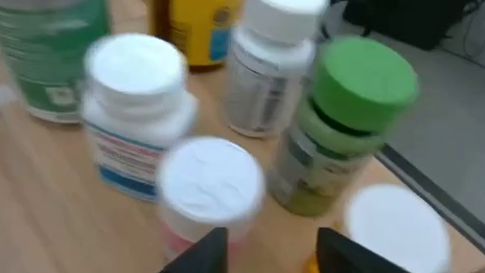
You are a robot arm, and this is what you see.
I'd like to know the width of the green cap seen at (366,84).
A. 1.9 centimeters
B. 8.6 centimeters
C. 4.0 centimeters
C

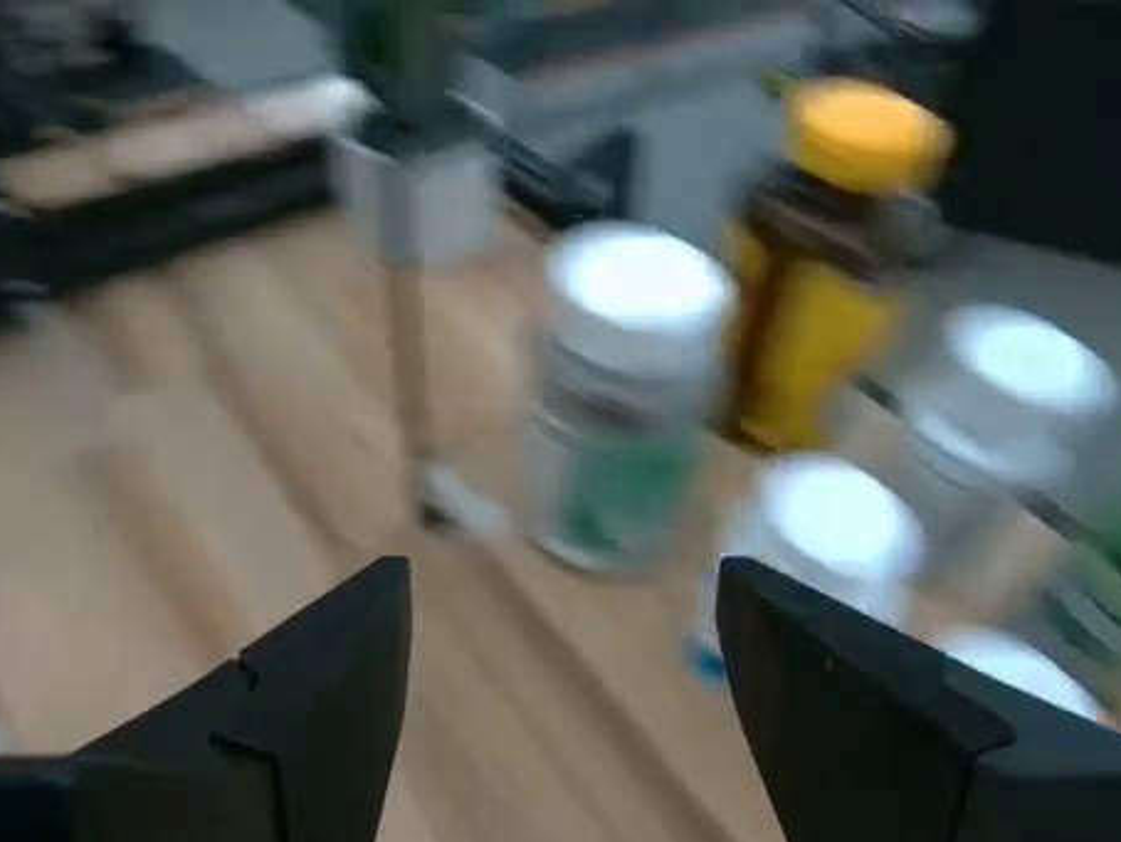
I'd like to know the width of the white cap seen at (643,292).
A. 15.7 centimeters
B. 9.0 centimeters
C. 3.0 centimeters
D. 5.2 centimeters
D

